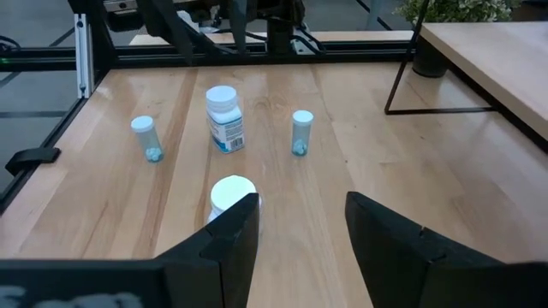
- Tell me how much farther the gripper must advance to line up with the vial seen at [143, 128].
(A) 6.0 inches (B) 14.4 inches (C) 3.9 inches (D) 9.3 inches
- (D) 9.3 inches
- to reach the vial seen at [143, 128] do the jaws go right?
(A) No (B) Yes
- (A) No
